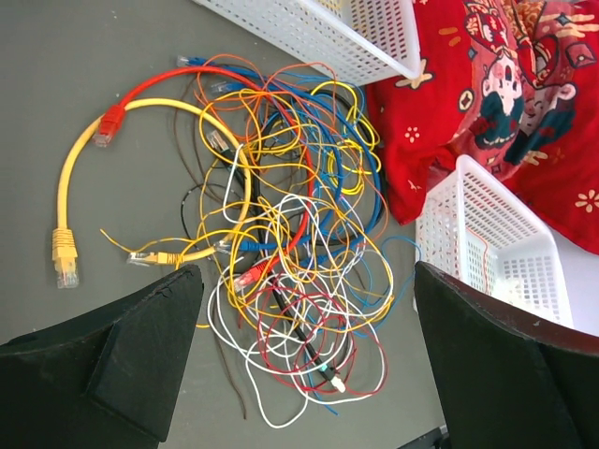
point (379, 314) depth value (centimetres): 47.8
point (148, 98) or point (1, 140) farther away: point (148, 98)
point (194, 406) observed depth (centimetres): 30.0
which nearer point (298, 386) vs point (391, 102): point (298, 386)
viewer distance to point (559, 170) (centimetres): 67.0
point (379, 314) to point (148, 98) straight line (centimetres): 36.7
